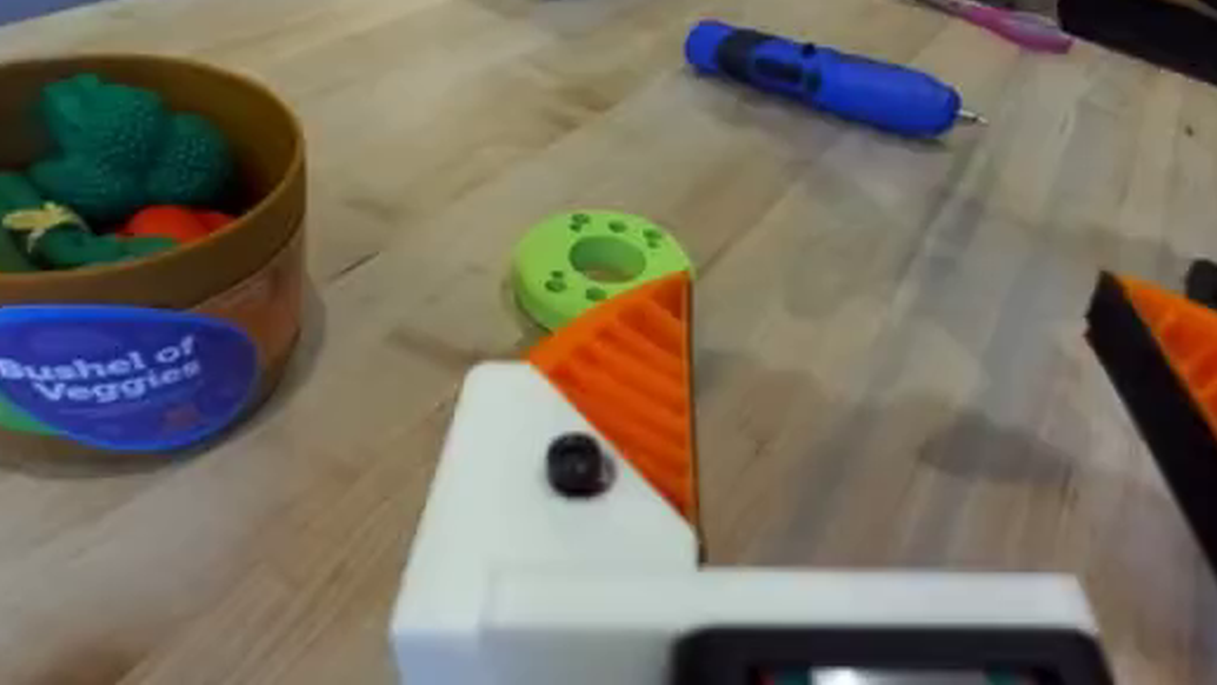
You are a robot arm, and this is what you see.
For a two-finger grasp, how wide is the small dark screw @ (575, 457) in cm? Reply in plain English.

Around 1.1 cm across.

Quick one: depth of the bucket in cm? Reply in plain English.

It's 26.6 cm away.

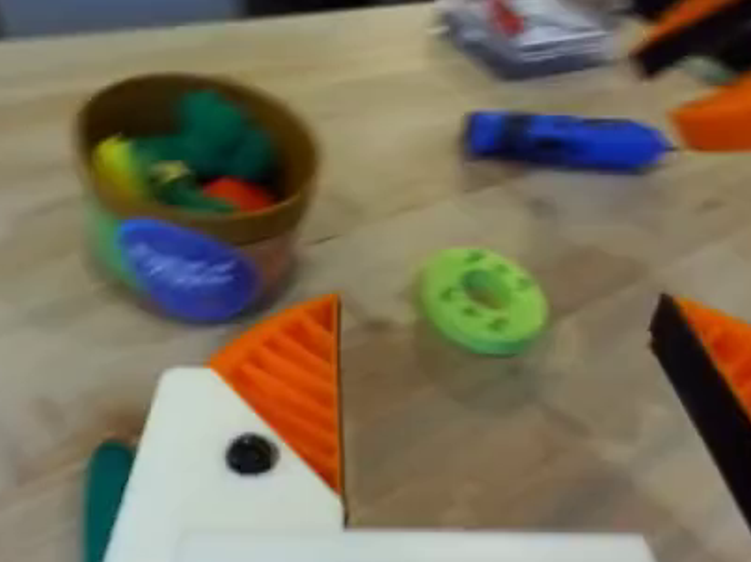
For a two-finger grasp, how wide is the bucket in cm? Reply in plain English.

Around 11.6 cm across.

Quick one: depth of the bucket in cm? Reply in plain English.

It's 36.3 cm away.

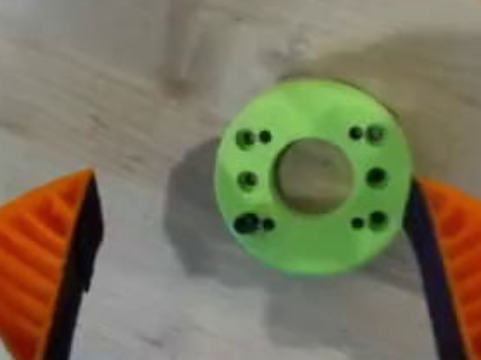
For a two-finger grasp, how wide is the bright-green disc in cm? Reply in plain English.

Around 8.7 cm across.

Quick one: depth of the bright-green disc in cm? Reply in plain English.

It's 28.4 cm away.

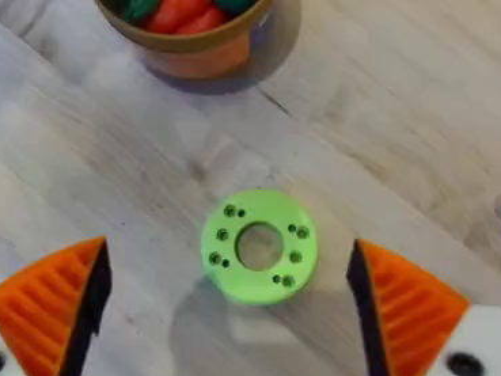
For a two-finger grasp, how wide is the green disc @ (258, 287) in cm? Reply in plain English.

Around 8.7 cm across.

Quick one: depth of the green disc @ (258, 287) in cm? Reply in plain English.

It's 37.3 cm away.

